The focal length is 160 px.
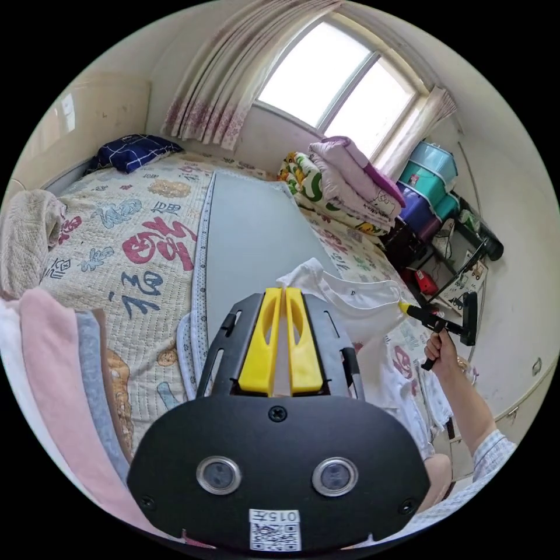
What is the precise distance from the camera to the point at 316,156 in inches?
33.28

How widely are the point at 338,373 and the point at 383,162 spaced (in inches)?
84.75

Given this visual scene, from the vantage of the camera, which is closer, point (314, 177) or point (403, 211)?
point (314, 177)

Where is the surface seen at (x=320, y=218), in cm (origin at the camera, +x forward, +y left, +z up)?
(97.3, -25.1, 42.6)

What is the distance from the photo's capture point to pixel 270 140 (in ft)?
3.479

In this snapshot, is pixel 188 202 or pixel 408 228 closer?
pixel 188 202

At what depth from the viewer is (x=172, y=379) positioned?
0.196 m

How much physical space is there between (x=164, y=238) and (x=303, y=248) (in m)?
0.447

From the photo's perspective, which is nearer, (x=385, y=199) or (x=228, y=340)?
(x=228, y=340)

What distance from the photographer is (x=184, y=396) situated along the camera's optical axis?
18.9 cm

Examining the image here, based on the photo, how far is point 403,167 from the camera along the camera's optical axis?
1162 millimetres

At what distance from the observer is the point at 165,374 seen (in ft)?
0.638

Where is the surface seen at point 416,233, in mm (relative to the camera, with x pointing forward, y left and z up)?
(1372, -1477, 573)

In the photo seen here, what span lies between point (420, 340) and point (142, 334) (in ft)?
3.502

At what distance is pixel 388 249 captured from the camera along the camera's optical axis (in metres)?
1.445

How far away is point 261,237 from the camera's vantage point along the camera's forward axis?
0.504 metres

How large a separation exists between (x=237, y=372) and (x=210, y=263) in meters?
0.326

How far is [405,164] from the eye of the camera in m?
1.135

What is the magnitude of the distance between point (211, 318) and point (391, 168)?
2.031 m

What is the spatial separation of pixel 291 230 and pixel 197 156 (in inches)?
42.12

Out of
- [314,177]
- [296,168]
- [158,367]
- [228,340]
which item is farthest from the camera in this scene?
[296,168]

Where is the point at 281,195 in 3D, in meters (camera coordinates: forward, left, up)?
(0.897, -0.002, 0.538)

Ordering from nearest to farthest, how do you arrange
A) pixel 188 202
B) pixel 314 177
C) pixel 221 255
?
1. pixel 221 255
2. pixel 188 202
3. pixel 314 177
